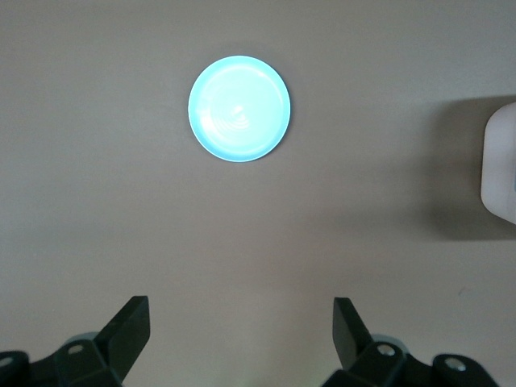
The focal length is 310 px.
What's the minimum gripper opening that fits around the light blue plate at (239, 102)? Roughly 0.184 m
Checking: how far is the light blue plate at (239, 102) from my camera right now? Roughly 0.570 m
